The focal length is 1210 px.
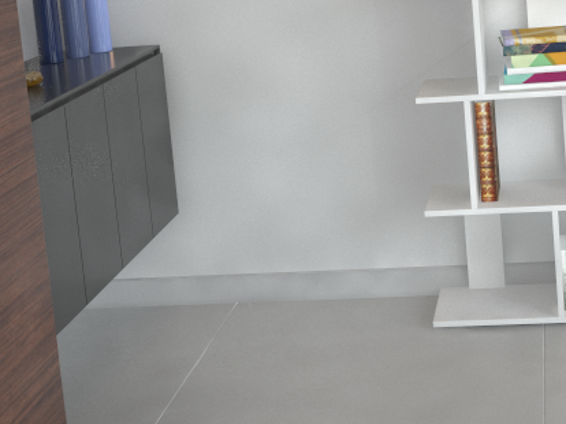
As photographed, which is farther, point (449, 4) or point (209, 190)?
point (209, 190)

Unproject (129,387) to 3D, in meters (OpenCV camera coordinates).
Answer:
(-0.44, 0.50, 3.75)

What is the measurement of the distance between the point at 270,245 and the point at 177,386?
70 centimetres

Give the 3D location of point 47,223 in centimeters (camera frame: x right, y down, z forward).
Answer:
(-59, 2, 321)

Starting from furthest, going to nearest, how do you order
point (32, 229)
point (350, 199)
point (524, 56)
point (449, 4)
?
point (350, 199)
point (449, 4)
point (524, 56)
point (32, 229)

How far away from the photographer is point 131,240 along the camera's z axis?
3804 mm

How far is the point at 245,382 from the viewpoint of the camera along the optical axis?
3.68 meters

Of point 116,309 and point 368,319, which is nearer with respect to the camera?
point 368,319

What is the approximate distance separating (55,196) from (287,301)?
1.24 m

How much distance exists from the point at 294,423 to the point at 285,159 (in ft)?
3.45

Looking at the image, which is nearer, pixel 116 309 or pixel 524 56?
pixel 524 56

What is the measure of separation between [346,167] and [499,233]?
0.56 m

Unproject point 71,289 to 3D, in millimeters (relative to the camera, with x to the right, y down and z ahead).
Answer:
(-551, 194, 3360)

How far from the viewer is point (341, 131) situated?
4.08 meters

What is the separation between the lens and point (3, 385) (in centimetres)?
289

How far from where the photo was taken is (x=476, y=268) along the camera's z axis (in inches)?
161

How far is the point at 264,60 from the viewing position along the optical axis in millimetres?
4058

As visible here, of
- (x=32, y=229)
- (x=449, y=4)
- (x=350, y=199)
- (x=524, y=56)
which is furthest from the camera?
(x=350, y=199)

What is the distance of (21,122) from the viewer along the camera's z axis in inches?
117

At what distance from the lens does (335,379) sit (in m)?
3.62

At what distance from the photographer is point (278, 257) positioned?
4.25m

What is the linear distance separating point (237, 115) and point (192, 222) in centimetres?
41

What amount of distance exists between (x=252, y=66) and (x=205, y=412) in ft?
3.84
